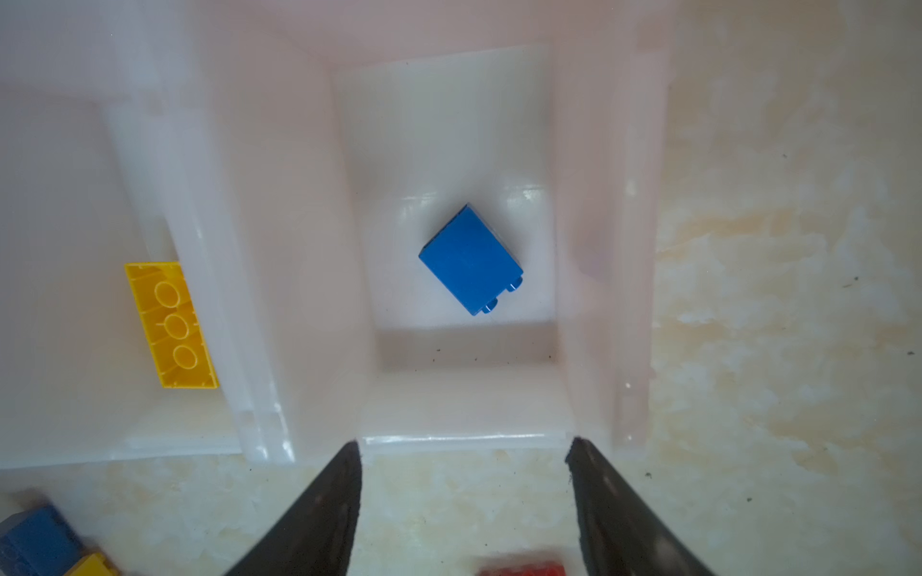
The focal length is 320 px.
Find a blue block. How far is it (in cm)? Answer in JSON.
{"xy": [466, 257], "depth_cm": 14.7}
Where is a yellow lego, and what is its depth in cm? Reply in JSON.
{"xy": [155, 279], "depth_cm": 15.7}
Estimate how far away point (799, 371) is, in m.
0.169
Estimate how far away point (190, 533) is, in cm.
23.7
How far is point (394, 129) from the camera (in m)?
0.151
